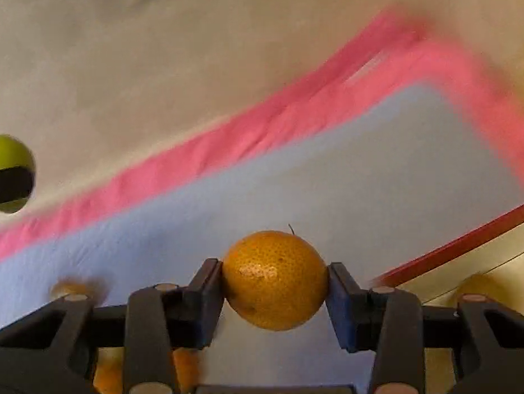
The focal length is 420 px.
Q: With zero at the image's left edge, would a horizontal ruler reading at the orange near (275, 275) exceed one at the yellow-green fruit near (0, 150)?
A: yes
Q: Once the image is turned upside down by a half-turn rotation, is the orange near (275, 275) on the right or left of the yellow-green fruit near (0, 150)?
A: left
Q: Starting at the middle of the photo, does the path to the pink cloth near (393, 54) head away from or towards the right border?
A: towards
